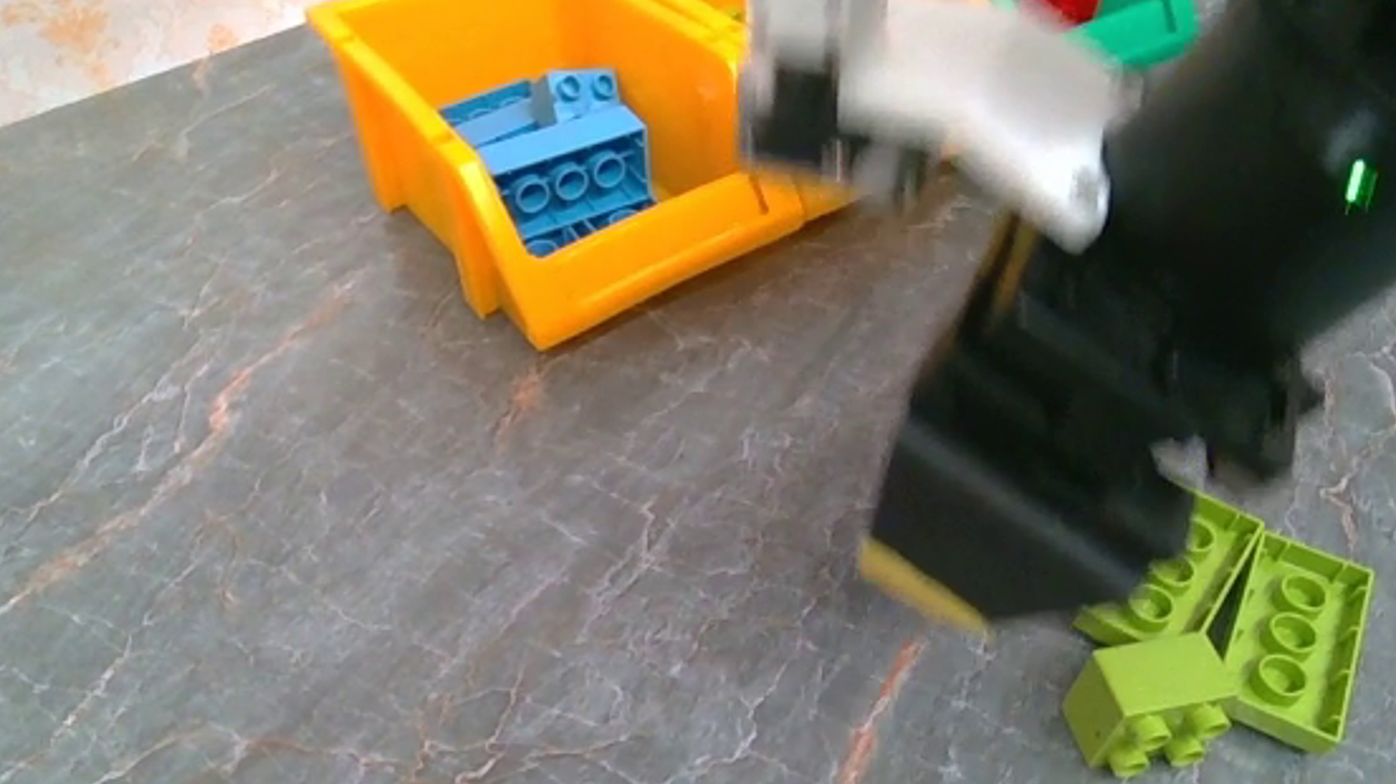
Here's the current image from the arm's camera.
Input: how wide is the lime green lego @ <1149, 699>, more than 2.1 in? Format: JSON
Output: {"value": false}
Input: what depth is the blue lego @ <572, 178> at
Report lengths in inches. Roughly is fine. Format: JSON
Output: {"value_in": 15}
